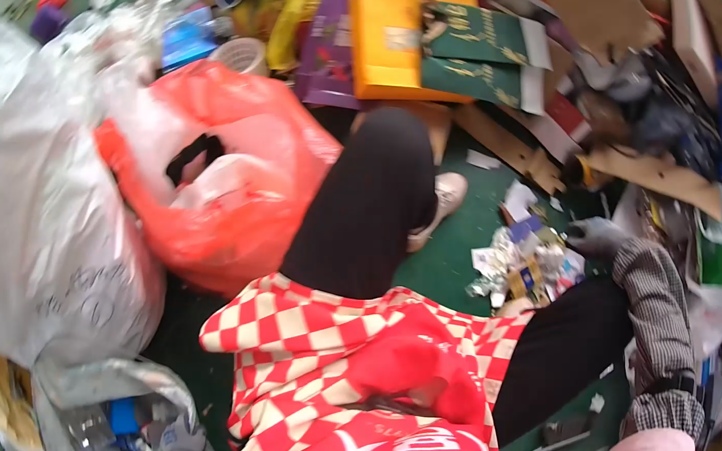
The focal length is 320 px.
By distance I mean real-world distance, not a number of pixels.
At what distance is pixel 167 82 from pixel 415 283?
2.460ft

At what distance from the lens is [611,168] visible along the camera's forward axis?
702 mm

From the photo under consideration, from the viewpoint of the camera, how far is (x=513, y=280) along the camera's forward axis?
28.18 inches

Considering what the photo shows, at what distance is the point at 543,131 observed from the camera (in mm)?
792

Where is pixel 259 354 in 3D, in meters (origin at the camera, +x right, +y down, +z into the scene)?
(-0.125, 0.158, 0.351)

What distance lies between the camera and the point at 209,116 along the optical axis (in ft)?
1.945

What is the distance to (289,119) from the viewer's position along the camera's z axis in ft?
1.710

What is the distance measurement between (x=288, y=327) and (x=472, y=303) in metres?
0.548

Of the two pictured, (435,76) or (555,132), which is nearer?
(435,76)

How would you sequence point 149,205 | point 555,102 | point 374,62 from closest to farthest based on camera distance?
point 149,205
point 374,62
point 555,102

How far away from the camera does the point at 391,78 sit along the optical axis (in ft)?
2.278

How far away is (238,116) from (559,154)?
86.4 centimetres

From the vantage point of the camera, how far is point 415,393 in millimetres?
292

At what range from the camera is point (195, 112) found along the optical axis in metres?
0.592

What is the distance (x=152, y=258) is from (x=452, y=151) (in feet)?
2.697

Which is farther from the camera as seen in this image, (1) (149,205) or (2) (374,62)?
(2) (374,62)

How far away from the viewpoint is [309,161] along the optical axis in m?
0.503

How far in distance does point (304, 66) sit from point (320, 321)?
720 millimetres

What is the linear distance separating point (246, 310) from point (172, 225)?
0.805 ft

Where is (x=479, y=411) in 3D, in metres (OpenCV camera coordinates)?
(0.131, 0.204, 0.286)

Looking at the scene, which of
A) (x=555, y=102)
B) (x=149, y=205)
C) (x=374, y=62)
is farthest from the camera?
(x=555, y=102)

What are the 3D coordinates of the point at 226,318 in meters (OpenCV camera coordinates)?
(-0.176, 0.119, 0.373)
